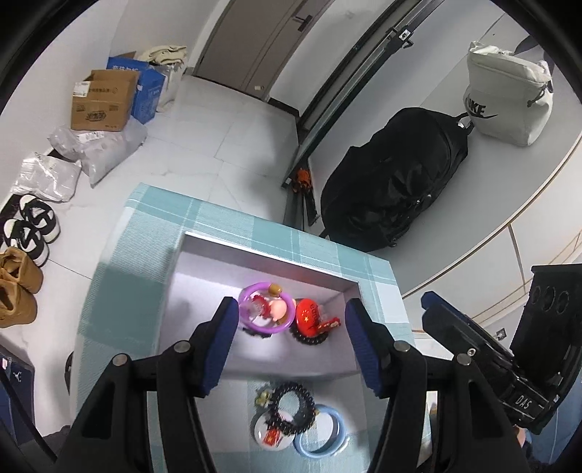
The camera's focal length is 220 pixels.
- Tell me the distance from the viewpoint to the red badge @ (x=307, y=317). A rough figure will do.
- 23 cm
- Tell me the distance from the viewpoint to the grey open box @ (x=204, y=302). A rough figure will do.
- 20 cm
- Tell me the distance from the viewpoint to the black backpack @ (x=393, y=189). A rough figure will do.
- 45 cm
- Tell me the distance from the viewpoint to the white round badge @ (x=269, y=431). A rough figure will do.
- 14 cm
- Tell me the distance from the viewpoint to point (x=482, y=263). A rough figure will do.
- 42 cm
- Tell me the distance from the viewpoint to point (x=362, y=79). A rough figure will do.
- 67 cm
